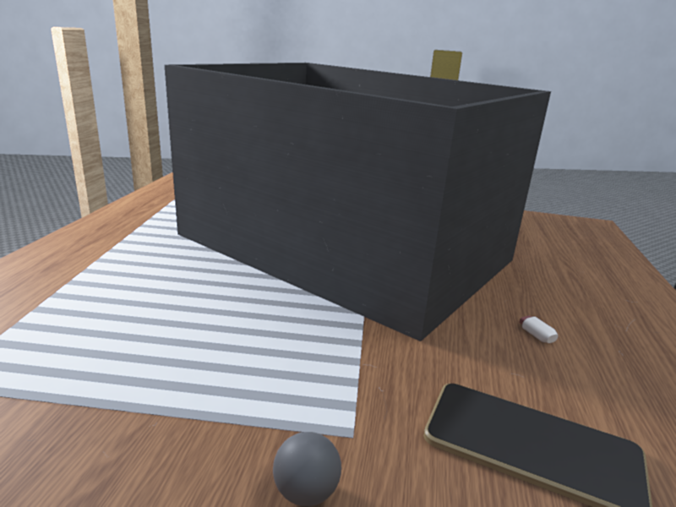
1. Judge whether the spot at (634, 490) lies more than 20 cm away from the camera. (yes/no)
Yes
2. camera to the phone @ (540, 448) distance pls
Roughly 35.6 cm
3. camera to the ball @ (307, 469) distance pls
Roughly 29.1 cm
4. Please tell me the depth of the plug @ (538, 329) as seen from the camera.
Roughly 49.7 cm
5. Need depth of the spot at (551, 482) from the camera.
Roughly 32.9 cm
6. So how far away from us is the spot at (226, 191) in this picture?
Roughly 59.3 cm
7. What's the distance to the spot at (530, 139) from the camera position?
Roughly 57.4 cm
